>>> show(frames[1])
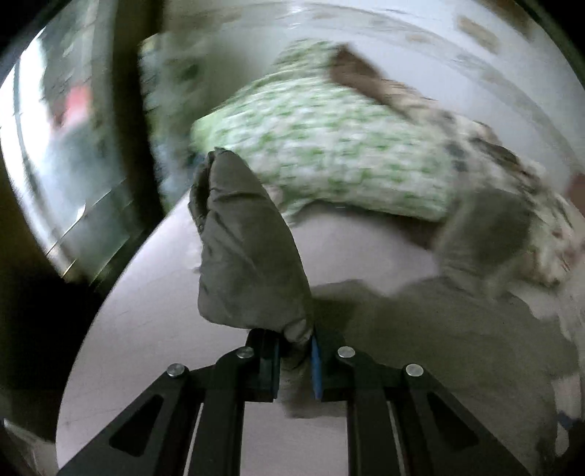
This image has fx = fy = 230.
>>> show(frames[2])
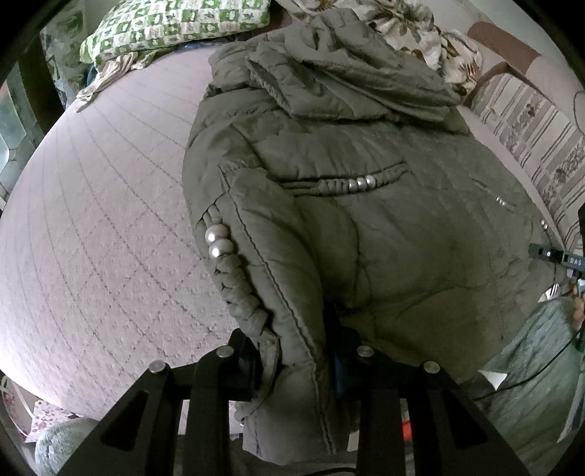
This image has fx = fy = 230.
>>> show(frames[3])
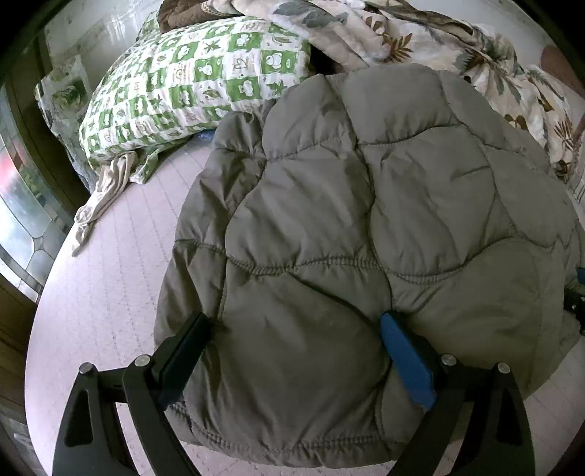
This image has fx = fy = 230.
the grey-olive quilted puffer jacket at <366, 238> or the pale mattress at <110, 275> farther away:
the pale mattress
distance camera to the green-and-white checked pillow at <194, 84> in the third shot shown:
22.6 centimetres
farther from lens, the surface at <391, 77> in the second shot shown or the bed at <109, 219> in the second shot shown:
the surface at <391, 77> in the second shot shown
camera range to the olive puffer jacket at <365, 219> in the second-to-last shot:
14.9 centimetres
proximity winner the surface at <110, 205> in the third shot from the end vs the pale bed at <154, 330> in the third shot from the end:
the pale bed at <154, 330> in the third shot from the end
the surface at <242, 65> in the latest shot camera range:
21.0 centimetres
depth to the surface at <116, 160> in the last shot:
30.9 centimetres
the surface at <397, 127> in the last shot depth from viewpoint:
13.0 centimetres
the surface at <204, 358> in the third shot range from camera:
10.0 centimetres
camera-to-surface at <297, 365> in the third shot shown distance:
9.0 centimetres
